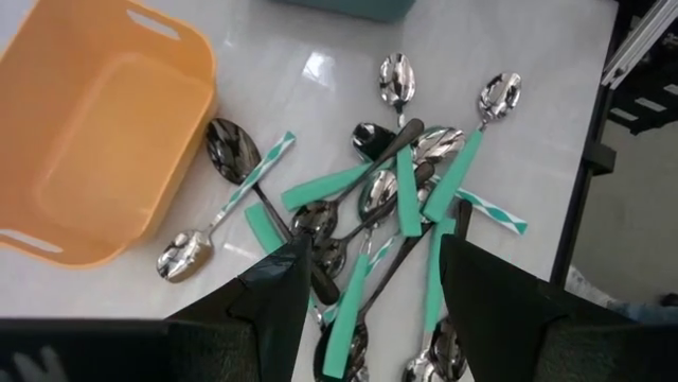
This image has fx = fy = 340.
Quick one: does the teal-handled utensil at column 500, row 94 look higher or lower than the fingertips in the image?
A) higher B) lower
A
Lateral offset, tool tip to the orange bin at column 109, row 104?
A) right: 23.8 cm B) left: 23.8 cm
B
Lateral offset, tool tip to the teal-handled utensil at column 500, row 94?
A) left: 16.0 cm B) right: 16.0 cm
B
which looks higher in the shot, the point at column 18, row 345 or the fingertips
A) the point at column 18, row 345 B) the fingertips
B
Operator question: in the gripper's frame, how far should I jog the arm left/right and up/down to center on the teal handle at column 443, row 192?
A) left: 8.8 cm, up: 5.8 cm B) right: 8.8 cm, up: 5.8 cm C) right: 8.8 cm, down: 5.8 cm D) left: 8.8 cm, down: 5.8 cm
C
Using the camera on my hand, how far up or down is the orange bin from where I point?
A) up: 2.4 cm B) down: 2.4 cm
A
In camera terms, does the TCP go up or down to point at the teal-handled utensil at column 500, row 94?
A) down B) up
B
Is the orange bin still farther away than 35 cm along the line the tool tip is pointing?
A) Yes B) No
B
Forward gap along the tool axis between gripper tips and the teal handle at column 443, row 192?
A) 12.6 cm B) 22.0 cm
B
